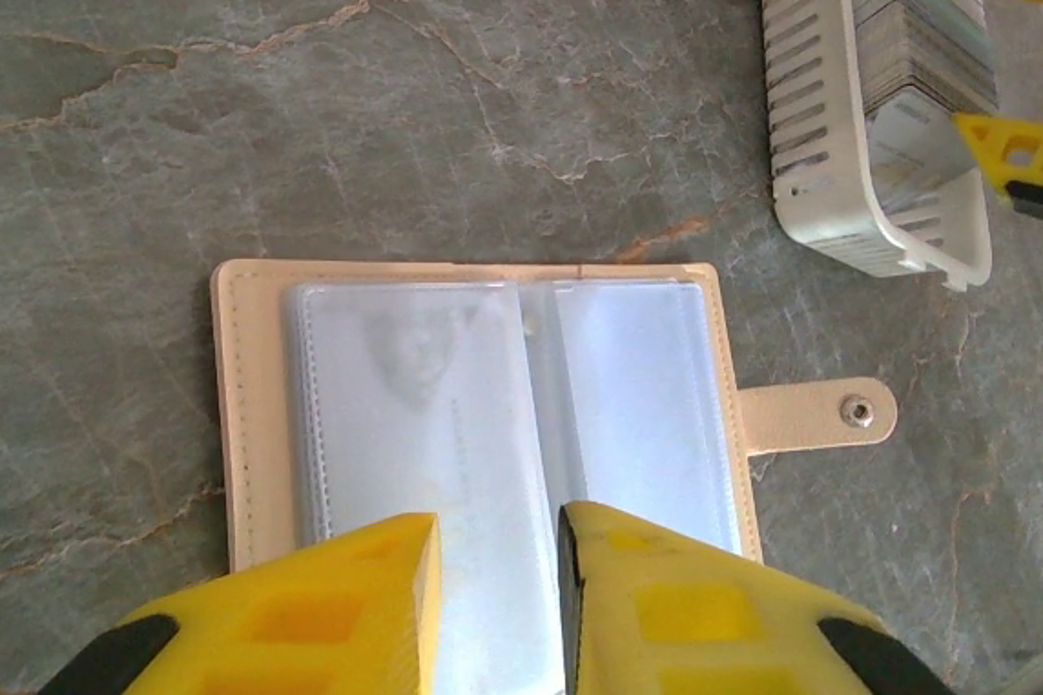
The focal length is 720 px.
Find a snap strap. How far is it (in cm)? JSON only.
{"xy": [819, 418], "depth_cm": 23.4}
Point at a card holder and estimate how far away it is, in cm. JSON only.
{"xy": [482, 385], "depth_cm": 16.4}
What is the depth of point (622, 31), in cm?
24.1
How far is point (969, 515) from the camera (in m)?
0.33
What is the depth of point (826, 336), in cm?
28.2
